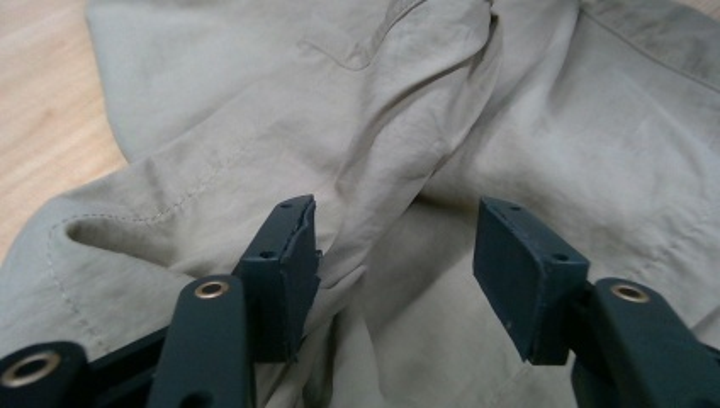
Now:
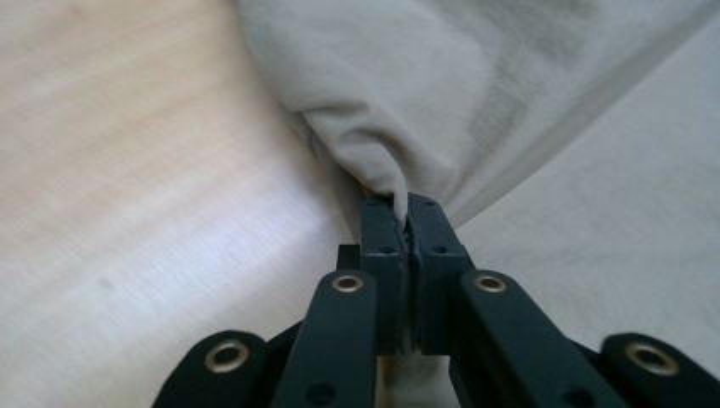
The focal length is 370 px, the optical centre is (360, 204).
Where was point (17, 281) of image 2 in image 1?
out of view
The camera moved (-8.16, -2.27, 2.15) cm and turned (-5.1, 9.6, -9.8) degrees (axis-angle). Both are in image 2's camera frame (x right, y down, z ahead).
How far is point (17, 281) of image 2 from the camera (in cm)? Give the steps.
Same point in image 1: out of view, so can't triangulate
Depth by eye ≈ 10.4 cm
